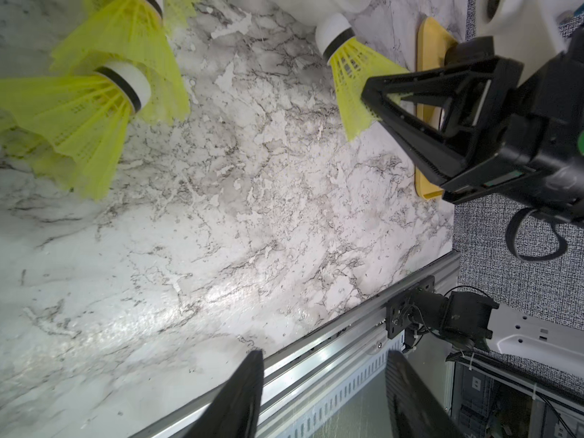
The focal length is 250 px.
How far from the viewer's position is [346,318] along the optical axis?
35.5 centimetres

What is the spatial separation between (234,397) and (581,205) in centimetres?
18.9

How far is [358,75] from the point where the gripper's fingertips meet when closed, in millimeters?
153

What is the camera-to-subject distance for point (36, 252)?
16.5cm

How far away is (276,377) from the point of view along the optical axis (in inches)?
11.15

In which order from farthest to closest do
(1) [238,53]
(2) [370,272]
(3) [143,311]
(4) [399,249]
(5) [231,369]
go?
1. (4) [399,249]
2. (2) [370,272]
3. (5) [231,369]
4. (1) [238,53]
5. (3) [143,311]

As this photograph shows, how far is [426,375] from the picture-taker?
0.581 m

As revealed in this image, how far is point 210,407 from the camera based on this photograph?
0.068 m

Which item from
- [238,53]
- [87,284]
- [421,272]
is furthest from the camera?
[421,272]

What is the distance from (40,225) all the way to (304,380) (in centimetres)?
29.3

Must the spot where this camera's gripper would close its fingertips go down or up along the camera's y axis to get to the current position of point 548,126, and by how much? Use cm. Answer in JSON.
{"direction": "up", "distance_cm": 8.8}

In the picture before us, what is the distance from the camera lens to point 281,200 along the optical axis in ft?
0.883

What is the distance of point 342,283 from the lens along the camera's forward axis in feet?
1.132

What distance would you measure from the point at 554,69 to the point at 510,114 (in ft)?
0.065

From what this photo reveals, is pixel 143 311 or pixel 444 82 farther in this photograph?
pixel 143 311

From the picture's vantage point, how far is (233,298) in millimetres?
243

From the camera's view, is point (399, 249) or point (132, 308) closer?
point (132, 308)

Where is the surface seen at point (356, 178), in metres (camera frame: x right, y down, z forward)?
(0.095, -0.054, 0.345)

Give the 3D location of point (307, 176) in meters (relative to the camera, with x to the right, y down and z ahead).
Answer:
(0.020, -0.046, 0.289)

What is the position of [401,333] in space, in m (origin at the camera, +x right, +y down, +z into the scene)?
(0.223, 0.218, 0.470)

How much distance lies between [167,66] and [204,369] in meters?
0.228

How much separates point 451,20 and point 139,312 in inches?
28.77

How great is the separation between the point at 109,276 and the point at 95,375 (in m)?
0.066

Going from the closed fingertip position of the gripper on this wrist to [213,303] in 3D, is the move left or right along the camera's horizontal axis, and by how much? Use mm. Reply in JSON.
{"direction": "left", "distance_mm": 81}

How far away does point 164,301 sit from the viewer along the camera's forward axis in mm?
208

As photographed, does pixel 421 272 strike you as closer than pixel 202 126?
No

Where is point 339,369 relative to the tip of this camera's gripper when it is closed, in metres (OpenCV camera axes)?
(0.062, 0.159, 0.261)
